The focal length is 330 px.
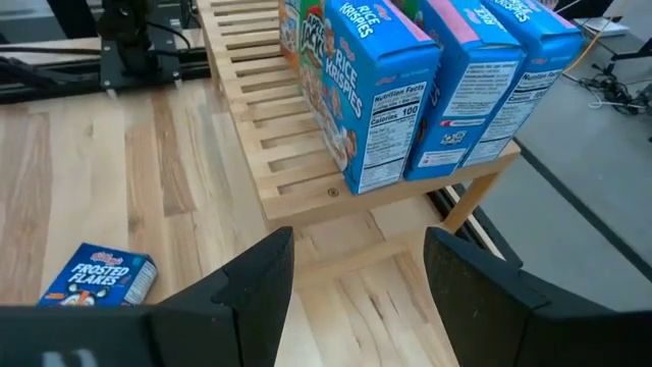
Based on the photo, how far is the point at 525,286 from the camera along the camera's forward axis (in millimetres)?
66

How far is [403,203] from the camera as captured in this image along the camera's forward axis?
0.48 m

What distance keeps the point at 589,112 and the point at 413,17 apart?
2556 millimetres

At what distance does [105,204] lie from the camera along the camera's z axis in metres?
0.43

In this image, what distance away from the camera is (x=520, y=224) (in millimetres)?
1530

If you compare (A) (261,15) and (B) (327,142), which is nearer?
(B) (327,142)

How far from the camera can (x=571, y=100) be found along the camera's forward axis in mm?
2224

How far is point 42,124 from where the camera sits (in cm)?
49.7

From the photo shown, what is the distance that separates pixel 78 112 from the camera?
52.0 centimetres

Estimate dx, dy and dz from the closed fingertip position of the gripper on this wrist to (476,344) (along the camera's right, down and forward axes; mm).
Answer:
(23, 18, -34)

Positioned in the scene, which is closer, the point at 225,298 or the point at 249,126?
the point at 225,298

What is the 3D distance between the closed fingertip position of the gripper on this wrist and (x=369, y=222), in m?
0.34

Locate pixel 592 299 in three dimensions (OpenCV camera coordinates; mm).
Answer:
(1072, 467, 1332)

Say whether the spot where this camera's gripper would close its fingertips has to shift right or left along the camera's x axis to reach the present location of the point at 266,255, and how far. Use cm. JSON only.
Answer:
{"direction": "left", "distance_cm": 2.6}

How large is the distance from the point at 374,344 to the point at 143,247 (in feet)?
0.96

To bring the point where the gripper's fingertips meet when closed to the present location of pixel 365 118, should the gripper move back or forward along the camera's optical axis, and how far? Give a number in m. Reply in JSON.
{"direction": "forward", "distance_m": 0.094}

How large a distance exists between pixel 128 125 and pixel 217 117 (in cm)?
13.5

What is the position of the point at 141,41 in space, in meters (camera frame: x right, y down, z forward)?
(-0.303, -0.230, 0.520)

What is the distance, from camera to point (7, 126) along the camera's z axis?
1.600 ft

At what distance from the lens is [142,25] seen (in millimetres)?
508

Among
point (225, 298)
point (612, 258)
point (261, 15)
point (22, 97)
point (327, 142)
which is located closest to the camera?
point (225, 298)

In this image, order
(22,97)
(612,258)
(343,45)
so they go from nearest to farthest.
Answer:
(343,45) → (22,97) → (612,258)

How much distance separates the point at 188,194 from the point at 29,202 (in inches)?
7.69

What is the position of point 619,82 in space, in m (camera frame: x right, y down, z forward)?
(2.106, -0.753, 2.370)

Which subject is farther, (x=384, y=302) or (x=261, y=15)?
(x=261, y=15)

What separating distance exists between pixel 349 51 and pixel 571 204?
1.88 meters
